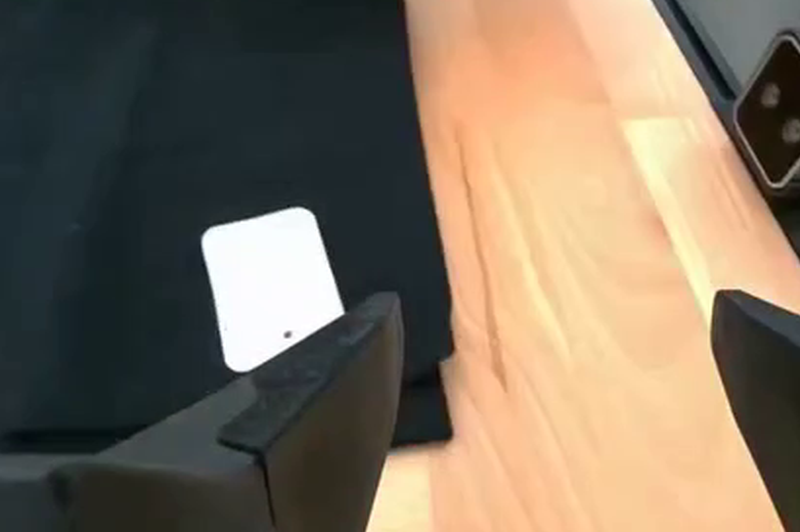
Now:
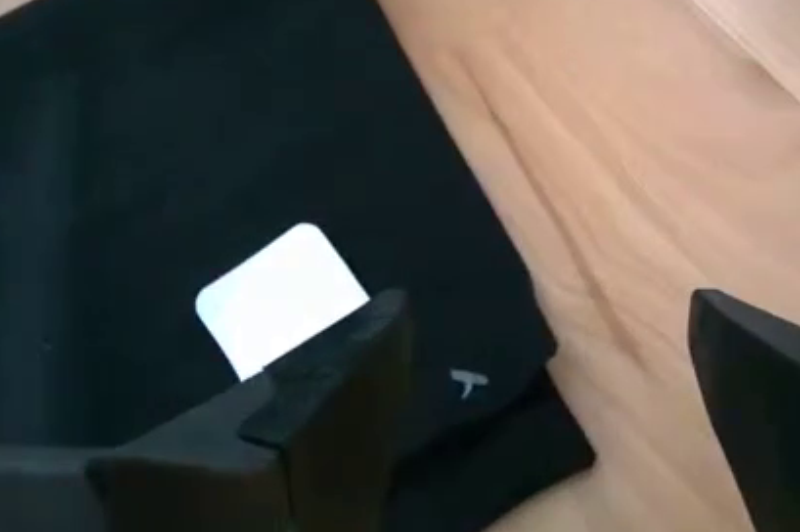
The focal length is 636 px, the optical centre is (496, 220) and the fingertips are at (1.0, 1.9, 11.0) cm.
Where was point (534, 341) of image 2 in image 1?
[438, 345]
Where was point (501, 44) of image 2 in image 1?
[490, 132]
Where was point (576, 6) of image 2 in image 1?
[552, 125]
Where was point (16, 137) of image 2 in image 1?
[91, 59]
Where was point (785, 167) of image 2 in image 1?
[649, 292]
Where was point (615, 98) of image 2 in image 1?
[554, 202]
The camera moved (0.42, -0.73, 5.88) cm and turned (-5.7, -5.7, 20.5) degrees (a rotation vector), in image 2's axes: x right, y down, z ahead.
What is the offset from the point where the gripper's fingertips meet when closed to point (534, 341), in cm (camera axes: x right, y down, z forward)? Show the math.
Match in image 1: (438, 345)
Lens distortion: small
Corrected for the turn = (438, 345) rotated by (5.7, 5.7, -20.5) degrees = (536, 283)
Disparity in y = 283 − 341 = -58 px
Pixels from centre = 283 − 220 = 63 px
Depth = (focal length × move down − pixels from centre × move ahead) / disparity = (636 × (-0.73) − 63 × 5.88) / (-58) = (-464.28 − 370.44) / (-58) = -834.72 / (-58) = 14.4 cm
Right of the camera = (x − centre x) × depth / focal length = (534 − 496) × 14.4 / 636 = 0.9 cm
Down from the camera = (y − centre y) × depth / focal length = (341 − 220) × 14.4 / 636 = 2.7 cm
Offset = (right, down, depth) − fingertips = (0.9, 2.7, 14.4) − (1.0, 1.9, 11.0) = (-0.1, 0.8, 3.4) cm
Would closing now pinch that exact spot? no
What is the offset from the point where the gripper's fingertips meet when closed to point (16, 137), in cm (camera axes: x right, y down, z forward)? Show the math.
Match in image 1: (91, 59)
Lens distortion: small
Corrected for the turn = (91, 59) rotated by (5.7, 5.7, -20.5) degrees = (128, 140)
Disparity in x = 128 − 16 = 112 px
Pixels from centre = 128 − 496 = -368 px
Depth = (focal length × move right − pixels from centre × move ahead) / disparity = (636 × 0.42 − (-368) × 5.88) / 112 = (267.12 − (-2163.84)) / 112 = 2430.96 / 112 = 21.7 cm
Right of the camera ≈ -16.6 cm
Down from the camera ≈ -2.9 cm
Offset = (right, down, depth) − fingertips = (-16.6, -2.9, 21.7) − (1.0, 1.9, 11.0) = (-17.6, -4.8, 10.7) cm
Would closing now pinch that exact spot? no
